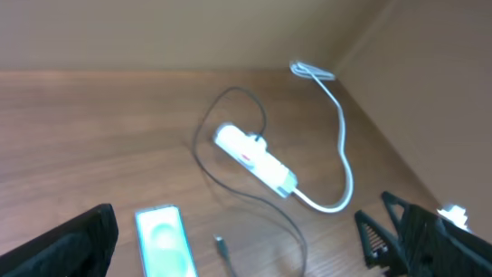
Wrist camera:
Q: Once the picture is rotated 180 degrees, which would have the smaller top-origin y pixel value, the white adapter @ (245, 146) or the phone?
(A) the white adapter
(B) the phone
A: B
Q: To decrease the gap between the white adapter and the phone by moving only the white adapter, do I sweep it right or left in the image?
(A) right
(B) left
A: B
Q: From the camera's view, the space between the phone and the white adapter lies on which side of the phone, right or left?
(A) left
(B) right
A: B
